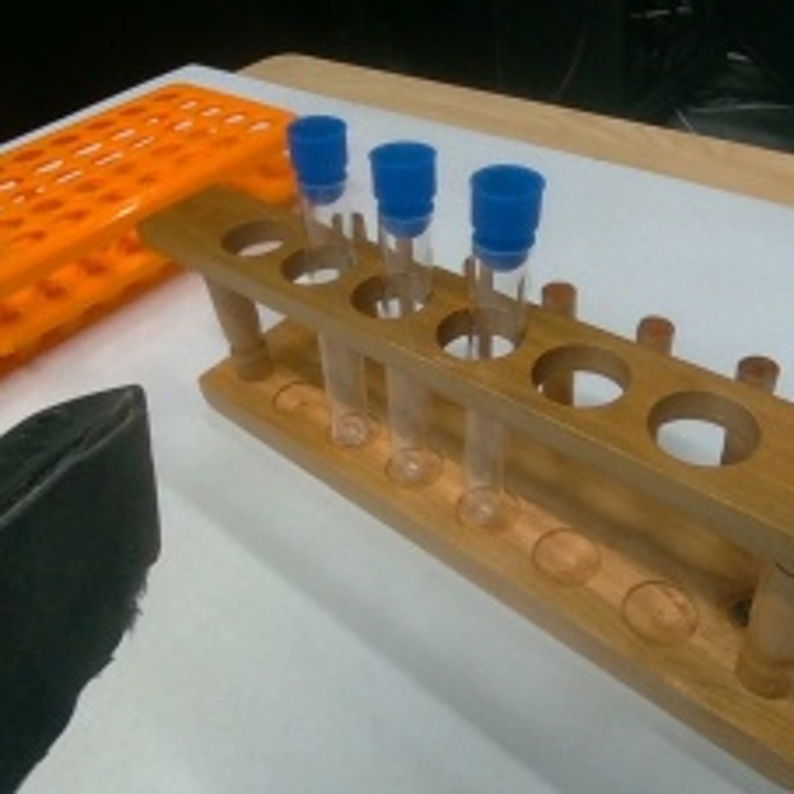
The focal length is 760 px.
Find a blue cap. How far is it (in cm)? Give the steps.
Pixel: (403, 159)
Edges: (403, 141), (403, 236)
Span in pixels = 236 - 141 = 95 px
Actual span ≈ 2.3 cm
Distance = focal length × actual span / span in pixels = 760 × 2.3 / 95 = 18.4 cm
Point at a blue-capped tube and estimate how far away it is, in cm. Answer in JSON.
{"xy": [505, 187], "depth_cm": 16.9}
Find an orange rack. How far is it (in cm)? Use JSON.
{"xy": [1, 253], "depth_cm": 32.9}
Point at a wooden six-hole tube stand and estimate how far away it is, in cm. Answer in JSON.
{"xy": [701, 571], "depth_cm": 21.4}
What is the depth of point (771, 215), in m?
0.38
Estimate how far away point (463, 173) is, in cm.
44.5
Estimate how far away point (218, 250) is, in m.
0.23
